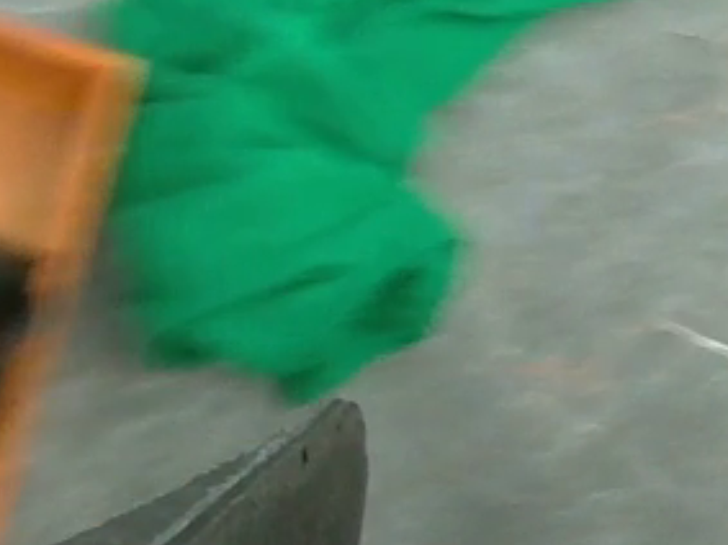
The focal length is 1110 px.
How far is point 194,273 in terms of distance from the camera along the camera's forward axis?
443mm

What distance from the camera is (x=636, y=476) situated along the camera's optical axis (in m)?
0.539

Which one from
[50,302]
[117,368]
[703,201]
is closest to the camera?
[50,302]

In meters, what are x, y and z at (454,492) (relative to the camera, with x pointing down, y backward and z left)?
(0.100, -0.512, -0.042)

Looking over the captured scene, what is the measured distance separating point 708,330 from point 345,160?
0.750 ft

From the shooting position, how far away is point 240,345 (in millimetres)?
443

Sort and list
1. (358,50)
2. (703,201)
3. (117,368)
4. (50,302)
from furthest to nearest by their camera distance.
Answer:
(703,201)
(358,50)
(117,368)
(50,302)

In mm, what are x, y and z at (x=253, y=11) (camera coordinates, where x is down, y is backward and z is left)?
(-111, -500, 43)

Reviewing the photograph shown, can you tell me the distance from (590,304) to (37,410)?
0.256 metres

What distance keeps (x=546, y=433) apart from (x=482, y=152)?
14.9 centimetres

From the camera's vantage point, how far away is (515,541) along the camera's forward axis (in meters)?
0.512

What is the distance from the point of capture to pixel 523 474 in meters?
0.524

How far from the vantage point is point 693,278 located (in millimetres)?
590

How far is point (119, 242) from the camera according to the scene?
46.1 centimetres

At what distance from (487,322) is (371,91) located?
12.3 centimetres

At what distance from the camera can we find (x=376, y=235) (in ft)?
1.536

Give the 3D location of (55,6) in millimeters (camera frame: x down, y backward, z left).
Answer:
(-118, -544, 130)

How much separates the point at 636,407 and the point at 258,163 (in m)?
0.227

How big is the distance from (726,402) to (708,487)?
0.050 meters

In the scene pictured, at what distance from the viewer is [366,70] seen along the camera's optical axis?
0.533 metres

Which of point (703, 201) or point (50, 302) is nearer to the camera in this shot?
point (50, 302)

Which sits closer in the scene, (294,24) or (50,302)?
(50,302)
